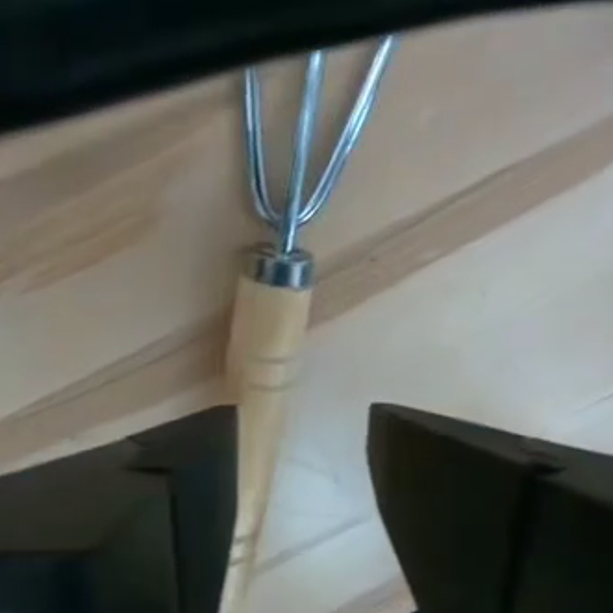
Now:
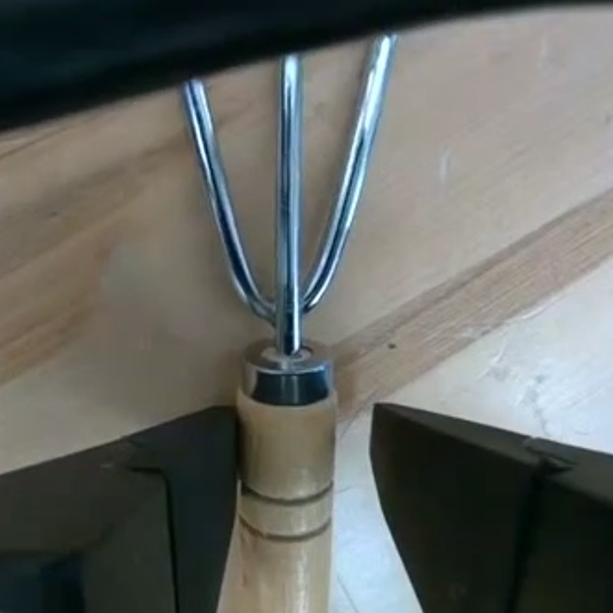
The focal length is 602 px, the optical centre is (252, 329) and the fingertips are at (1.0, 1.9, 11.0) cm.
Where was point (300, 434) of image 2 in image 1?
[282, 311]
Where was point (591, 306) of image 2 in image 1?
[532, 235]
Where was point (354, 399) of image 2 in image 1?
[333, 301]
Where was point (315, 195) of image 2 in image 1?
[325, 133]
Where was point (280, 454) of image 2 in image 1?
[265, 325]
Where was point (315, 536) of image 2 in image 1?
[283, 389]
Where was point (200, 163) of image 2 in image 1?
[244, 112]
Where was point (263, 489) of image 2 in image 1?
[249, 351]
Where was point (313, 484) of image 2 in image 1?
[288, 350]
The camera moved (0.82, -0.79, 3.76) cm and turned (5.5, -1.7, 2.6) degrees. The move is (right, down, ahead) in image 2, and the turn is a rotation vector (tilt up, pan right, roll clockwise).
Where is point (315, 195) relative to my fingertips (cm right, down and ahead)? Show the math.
In image 1: (325, 133)
Lens distortion: small
Without the rotation = (325, 133) rotated by (-5.5, 1.7, -2.6) degrees = (334, 191)
Disparity in x = 334 - 315 = 19 px
Pixels from centre = 334 - 252 = 82 px
Depth = (focal length * move right - pixels from centre * move ahead) / disparity = (602 * 0.82 - 82 * 3.76) / 19 = (493.64 - 308.32) / 19 = 185.32 / 19 = 9.8 cm
Right of the camera = (x - centre x) * depth / focal length = (315 - 252) * 9.8 / 602 = 1.0 cm
Down from the camera = (y - centre y) * depth / focal length = (195 - 329) * 9.8 / 602 = -2.2 cm
Offset = (right, down, depth) - fingertips = (1.0, -2.2, 9.8) - (1.0, 1.9, 11.0) = (0.0, -4.1, -1.2) cm
Is that point where the fingertips would close? no
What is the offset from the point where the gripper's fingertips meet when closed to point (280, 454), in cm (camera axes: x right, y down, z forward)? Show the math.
In image 1: (265, 325)
Lens distortion: small
Without the rotation = (265, 325) rotated by (-5.5, 1.7, -2.6) degrees = (284, 382)
Disparity in y = 382 - 454 = -72 px
Pixels from centre = 382 - 329 = 53 px
Depth = (focal length * move down - pixels from centre * move ahead) / disparity = (602 * (-0.79) - 53 * 3.76) / (-72) = (-475.58 - 199.28) / (-72) = -674.86 / (-72) = 9.4 cm
Right of the camera = (x - centre x) * depth / focal length = (280 - 252) * 9.4 / 602 = 0.4 cm
Down from the camera = (y - centre y) * depth / focal length = (454 - 329) * 9.4 / 602 = 2.0 cm
Offset = (right, down, depth) - fingertips = (0.4, 2.0, 9.4) - (1.0, 1.9, 11.0) = (-0.6, 0.1, -1.6) cm
Is that point where the fingertips would close? yes
